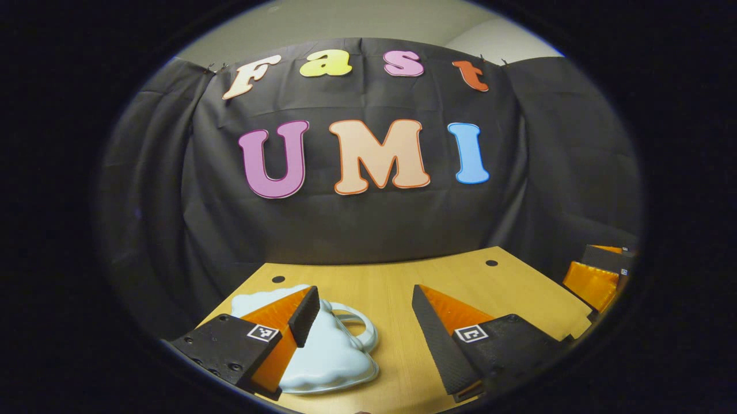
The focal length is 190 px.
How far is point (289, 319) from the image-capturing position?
3.10 inches

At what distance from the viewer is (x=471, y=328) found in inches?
2.40

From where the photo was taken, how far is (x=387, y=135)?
59.3 cm

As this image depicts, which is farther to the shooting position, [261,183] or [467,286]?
[261,183]

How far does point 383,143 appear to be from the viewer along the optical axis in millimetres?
596

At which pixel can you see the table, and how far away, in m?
(398,287), 0.530 m

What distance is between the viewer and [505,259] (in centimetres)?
58.3

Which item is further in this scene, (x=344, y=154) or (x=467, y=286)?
(x=344, y=154)

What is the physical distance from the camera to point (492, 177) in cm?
63.2

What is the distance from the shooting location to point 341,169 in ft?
2.00

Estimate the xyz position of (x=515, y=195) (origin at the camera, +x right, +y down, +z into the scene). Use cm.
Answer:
(69.8, -8.5, 66.5)

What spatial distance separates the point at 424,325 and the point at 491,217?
767 mm

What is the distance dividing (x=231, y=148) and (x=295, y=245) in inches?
22.19

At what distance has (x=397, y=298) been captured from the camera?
47.8 cm

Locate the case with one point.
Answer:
[328, 350]

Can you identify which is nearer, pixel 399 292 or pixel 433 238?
pixel 399 292

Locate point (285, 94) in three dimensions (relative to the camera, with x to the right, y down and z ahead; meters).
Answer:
(-0.339, -0.548, 0.556)

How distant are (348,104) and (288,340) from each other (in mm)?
735

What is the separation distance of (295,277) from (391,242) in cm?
40.2
